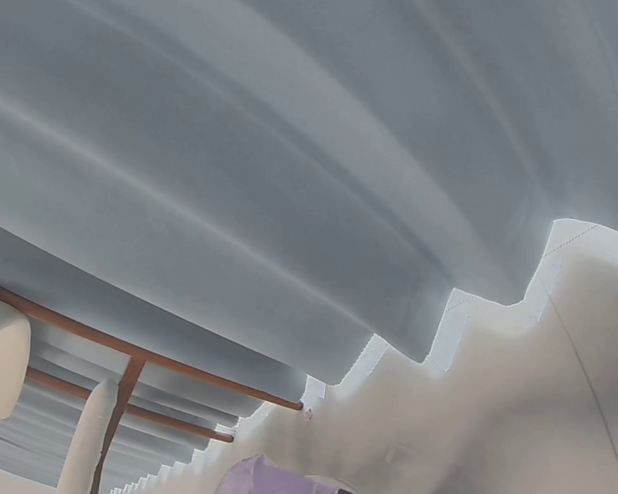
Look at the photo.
1. Does the spot at pixel column 118, row 403 fall at a range of less than 1 metre from the camera?
Yes.
2. Find the depth of the spot at pixel column 564, row 486. (in m) No need to be exact. Number only.
0.25
3. Roughly how far is the spot at pixel column 89, row 209 from the spot at pixel column 341, row 391 in the actual scene (m)? No need to be exact. Number only.
0.56
4. Checking: how far is the spot at pixel column 341, row 391 from my camera right now (m)? No need to be exact. Number only.
0.65
5. How far away does the spot at pixel column 39, row 291 sit from the point where this was shot (m)? No need to be exact. Number only.
0.49
6. How much distance separates the camera from the spot at pixel column 573, row 302 (m)? No need to be exact. Number only.
0.38
7. Report the depth difference of the spot at pixel column 89, row 209 with respect to the spot at pixel column 246, row 186. (in m) No need to be exact. Number only.
0.06
